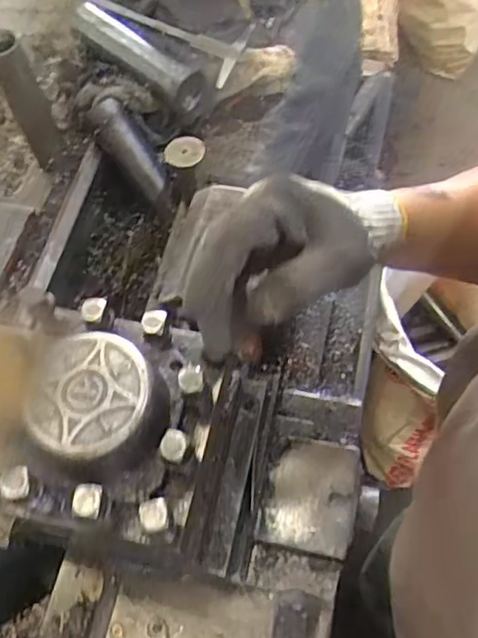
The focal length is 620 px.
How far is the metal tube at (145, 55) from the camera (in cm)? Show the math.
Edges: (79, 4), (202, 102)
Physical span ≈ 20.2 cm
Span in pixels = √((202 - 79)² + (102 - 4)²) = 157 px
Depth = focal length × physical span / span in pixels = 620 × 20.2 / 157 = 79.8 cm
